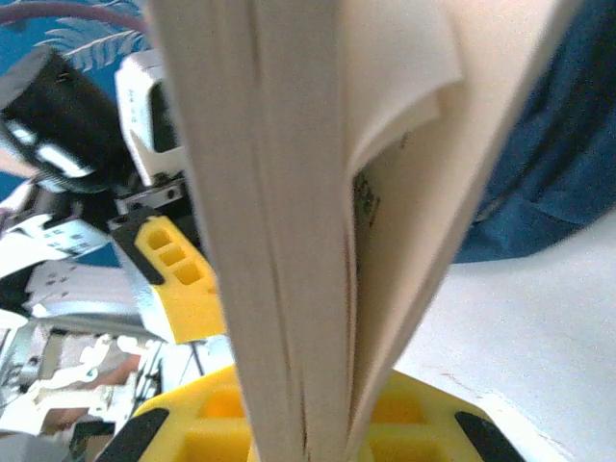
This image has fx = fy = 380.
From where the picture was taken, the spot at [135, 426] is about 6 cm away.
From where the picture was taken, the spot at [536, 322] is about 26 cm away.
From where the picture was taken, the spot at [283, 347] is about 5 cm away.
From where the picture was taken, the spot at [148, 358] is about 125 cm away.
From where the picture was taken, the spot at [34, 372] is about 84 cm away.
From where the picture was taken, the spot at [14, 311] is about 43 cm away.
